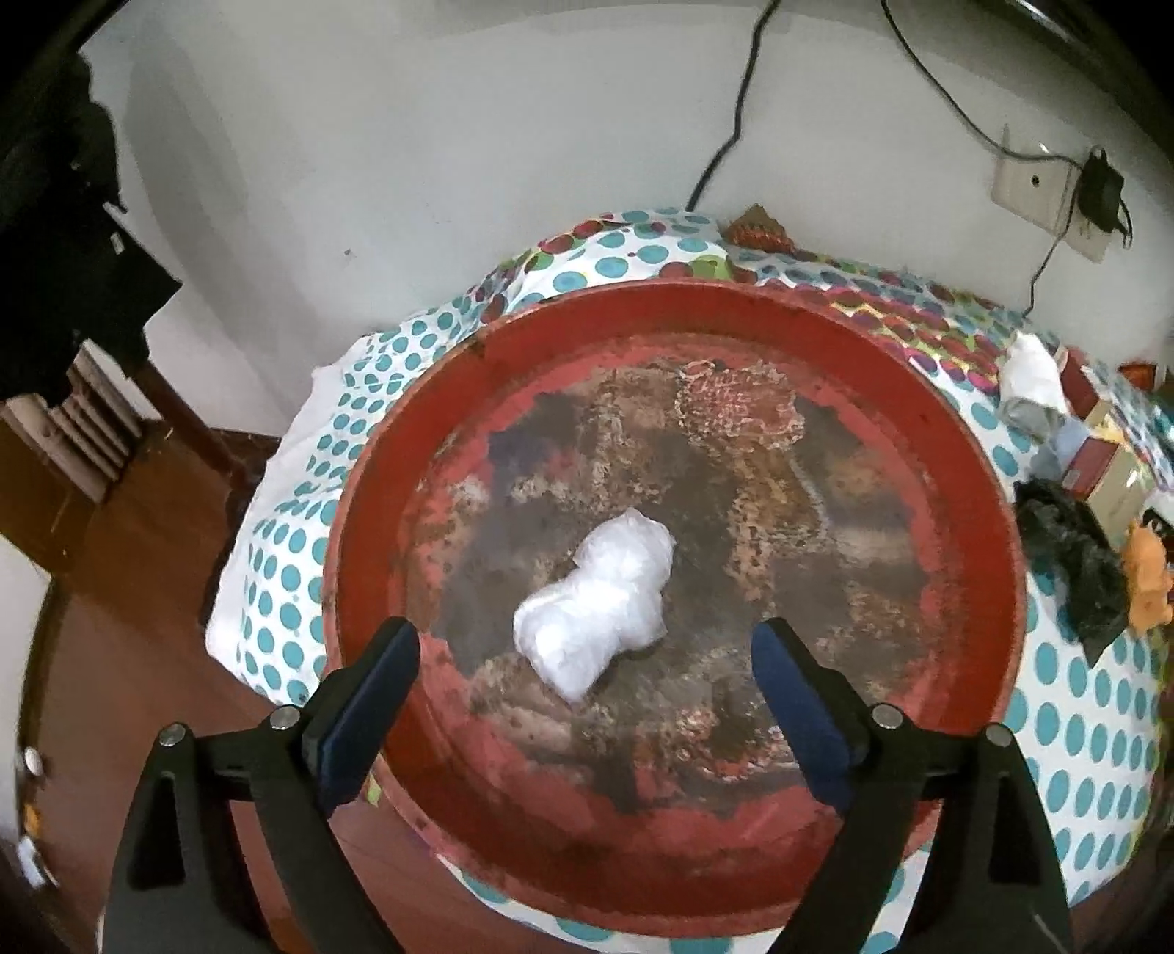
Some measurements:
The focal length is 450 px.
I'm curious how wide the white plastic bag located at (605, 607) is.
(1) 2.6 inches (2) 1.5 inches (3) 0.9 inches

2

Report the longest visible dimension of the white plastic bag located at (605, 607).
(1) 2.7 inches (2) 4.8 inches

1

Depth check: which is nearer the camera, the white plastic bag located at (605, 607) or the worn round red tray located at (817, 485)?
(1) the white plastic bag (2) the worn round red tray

1

